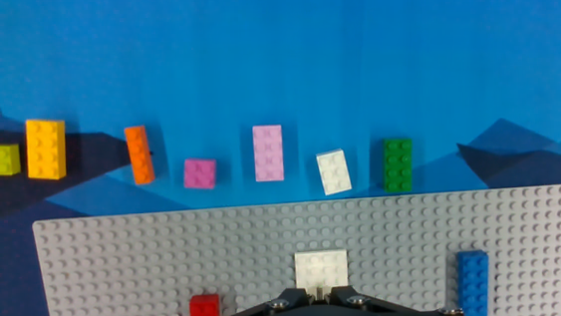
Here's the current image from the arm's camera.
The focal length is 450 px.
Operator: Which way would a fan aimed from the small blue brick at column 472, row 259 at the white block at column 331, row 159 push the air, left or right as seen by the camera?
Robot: left
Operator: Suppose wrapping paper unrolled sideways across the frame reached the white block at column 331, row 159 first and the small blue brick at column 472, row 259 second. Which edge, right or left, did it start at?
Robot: left
